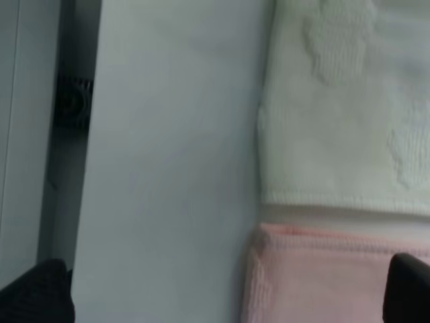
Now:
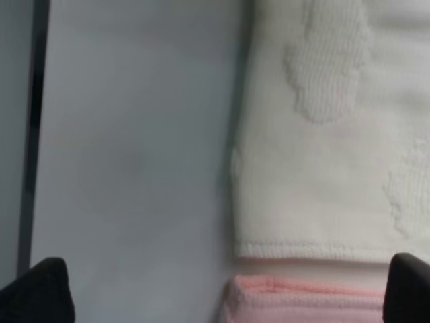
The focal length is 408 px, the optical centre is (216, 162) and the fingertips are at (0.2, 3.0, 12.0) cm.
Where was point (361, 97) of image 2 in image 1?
[367, 65]
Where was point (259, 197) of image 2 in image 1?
[282, 151]
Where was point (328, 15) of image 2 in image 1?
out of view
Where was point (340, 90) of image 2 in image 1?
[350, 57]
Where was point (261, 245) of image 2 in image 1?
[284, 193]
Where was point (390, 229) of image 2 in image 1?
[393, 181]
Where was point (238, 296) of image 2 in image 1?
[264, 237]
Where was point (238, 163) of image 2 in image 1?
[264, 119]
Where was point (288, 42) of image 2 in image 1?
[306, 14]
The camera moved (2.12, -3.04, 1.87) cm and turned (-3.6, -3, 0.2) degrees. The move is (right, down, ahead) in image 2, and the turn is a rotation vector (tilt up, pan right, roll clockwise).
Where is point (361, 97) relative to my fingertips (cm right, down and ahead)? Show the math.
Match in image 1: (367, 65)
Lens distortion: small
Corrected for the turn = (367, 65) rotated by (3.6, 3, -0.2) degrees = (394, 34)
Disparity in y = 34 - 97 = -63 px
Pixels from centre = 34 - 162 = -128 px
Depth = (focal length · move down - pixels from centre · move ahead) / disparity = (408 · (-3.04) - (-128) · 1.87) / (-63) = (-1240.32 - (-239.36)) / (-63) = -1000.96 / (-63) = 15.9 cm
Right of the camera = (x - centre x) · depth / focal length = (361 - 216) · 15.9 / 408 = 5.7 cm
Down from the camera = (y - centre y) · depth / focal length = (97 - 162) · 15.9 / 408 = -2.5 cm
From the fingertips = (right, down, depth) - fingertips = (5.7, -2.5, 15.9) - (0.2, 3.0, 12.0) = (5.5, -5.5, 3.9) cm
If I closed now, would that point be between the fingertips? no
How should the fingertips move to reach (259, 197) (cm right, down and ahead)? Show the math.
Match in image 1: (282, 151)
Lens distortion: small
Corrected for the turn = (282, 151) rotated by (3.6, 3, -0.2) degrees = (304, 125)
Disparity in y = 125 - 197 = -72 px
Pixels from centre = 125 - 162 = -37 px
Depth = (focal length · move down - pixels from centre · move ahead) / disparity = (408 · (-3.04) - (-37) · 1.87) / (-72) = (-1240.32 - (-69.19)) / (-72) = -1171.13 / (-72) = 16.3 cm
Right of the camera = (x - centre x) · depth / focal length = (259 - 216) · 16.3 / 408 = 1.7 cm
Down from the camera = (y - centre y) · depth / focal length = (197 - 162) · 16.3 / 408 = 1.4 cm
From the fingertips = (right, down, depth) - fingertips = (1.7, 1.4, 16.3) - (0.2, 3.0, 12.0) = (1.5, -1.6, 4.3) cm
If I closed now, would that point be between the fingertips? no
